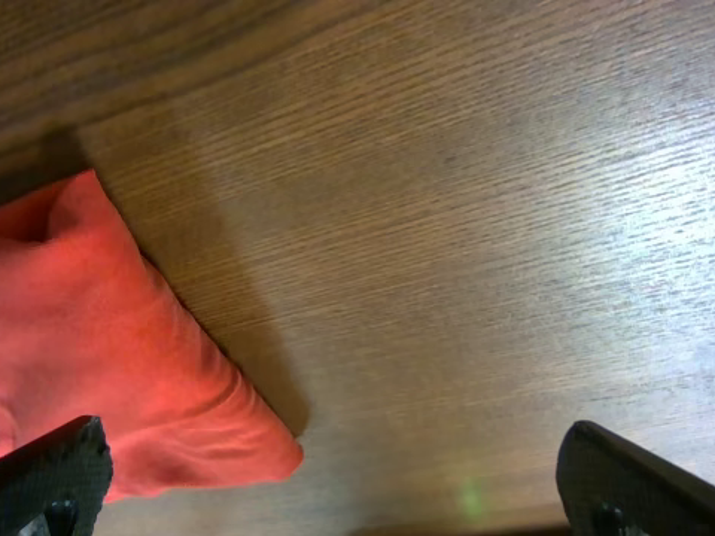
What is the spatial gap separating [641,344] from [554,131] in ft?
0.360

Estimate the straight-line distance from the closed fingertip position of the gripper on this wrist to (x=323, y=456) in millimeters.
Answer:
193

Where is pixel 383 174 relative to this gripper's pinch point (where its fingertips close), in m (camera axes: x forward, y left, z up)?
(0.084, -0.014, 0.069)

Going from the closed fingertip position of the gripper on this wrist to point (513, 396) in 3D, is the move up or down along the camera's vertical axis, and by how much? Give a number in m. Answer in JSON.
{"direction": "down", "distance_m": 0.028}

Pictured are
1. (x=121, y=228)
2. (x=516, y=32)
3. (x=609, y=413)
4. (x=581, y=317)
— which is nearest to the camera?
(x=516, y=32)

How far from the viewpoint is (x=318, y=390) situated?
0.800ft

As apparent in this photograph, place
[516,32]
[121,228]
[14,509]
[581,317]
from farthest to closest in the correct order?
1. [581,317]
2. [121,228]
3. [516,32]
4. [14,509]

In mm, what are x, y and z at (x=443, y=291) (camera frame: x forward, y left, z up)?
(206, -36, -10)

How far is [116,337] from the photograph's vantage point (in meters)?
0.200

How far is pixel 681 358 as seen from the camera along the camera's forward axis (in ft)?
0.720

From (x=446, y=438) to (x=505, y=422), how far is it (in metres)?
0.032

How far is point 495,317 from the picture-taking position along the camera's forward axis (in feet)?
0.696

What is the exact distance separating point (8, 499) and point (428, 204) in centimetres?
15.2

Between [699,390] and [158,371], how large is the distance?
24.8cm

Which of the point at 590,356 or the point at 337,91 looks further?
the point at 590,356

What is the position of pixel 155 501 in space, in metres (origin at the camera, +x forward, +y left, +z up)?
(0.310, 0.133, -0.154)

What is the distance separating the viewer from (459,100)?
163mm

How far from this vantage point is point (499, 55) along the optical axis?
15.5cm

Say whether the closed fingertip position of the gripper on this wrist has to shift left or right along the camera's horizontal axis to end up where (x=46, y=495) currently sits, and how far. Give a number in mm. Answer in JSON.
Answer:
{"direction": "left", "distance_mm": 44}

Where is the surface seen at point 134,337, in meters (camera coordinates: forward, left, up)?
(0.201, 0.095, -0.030)

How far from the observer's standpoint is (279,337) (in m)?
0.225

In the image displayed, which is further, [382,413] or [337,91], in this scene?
[382,413]

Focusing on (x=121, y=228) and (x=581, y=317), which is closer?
(x=121, y=228)

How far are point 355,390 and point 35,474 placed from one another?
0.181 metres

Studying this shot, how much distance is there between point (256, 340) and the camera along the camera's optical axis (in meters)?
0.227

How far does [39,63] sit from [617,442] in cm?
20.1

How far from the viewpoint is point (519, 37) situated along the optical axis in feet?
0.498
